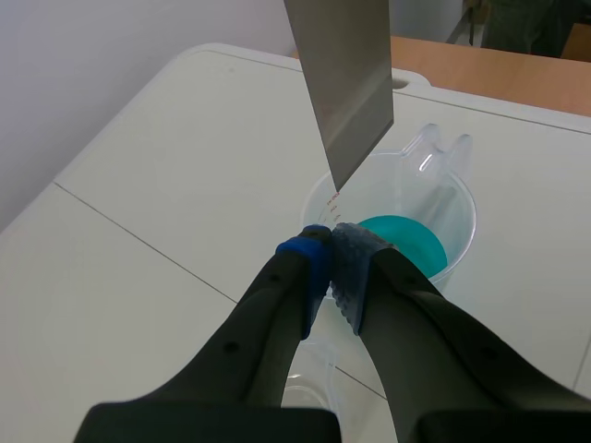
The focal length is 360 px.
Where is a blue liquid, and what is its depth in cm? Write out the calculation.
Position in the image: (413, 239)
Opposite edges: (380, 216), (445, 266)
Size in the image = √((445 - 380)² + (266 - 216)²) = 82 px
Physical size ≈ 5.9 cm
Distance from the camera = focal length × physical size / size in the image = 360 × 5.9 / 82 = 25.9 cm
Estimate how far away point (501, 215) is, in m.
0.274
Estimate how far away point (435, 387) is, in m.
0.074
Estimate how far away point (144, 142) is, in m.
0.439
